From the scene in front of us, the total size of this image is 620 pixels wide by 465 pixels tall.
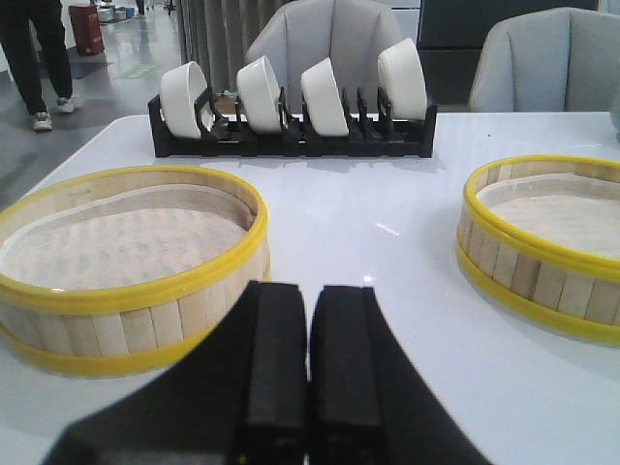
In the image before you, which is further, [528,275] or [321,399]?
[528,275]

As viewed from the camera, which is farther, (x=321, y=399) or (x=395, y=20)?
(x=395, y=20)

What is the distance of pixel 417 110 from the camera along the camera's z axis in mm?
676

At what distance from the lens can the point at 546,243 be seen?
1.142ft

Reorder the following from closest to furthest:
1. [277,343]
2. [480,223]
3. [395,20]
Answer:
[277,343] → [480,223] → [395,20]

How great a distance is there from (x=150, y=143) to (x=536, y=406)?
2.078ft

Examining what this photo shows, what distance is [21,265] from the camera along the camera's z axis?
15.54 inches

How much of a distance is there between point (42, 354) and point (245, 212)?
19.8cm

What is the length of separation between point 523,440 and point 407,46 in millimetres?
530

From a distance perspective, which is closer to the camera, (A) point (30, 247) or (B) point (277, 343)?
(B) point (277, 343)

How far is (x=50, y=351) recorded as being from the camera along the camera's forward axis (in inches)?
12.70

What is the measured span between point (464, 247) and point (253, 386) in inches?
15.13

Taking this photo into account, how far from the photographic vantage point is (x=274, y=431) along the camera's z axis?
0.235 feet

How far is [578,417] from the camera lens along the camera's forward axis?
295 millimetres

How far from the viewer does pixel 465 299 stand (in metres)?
0.398

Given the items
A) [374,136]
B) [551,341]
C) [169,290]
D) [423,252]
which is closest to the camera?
[169,290]

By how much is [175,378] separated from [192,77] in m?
0.666

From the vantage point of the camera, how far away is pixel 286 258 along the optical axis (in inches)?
17.96

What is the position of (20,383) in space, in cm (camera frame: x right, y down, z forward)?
(-19.5, 11.6, 32.2)

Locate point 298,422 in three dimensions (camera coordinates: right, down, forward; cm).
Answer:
(-0.2, 3.2, 7.2)

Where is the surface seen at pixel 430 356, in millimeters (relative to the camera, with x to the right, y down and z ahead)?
(85, 103, 340)

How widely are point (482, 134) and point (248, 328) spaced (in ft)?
2.540

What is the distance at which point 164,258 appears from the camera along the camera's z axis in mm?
417
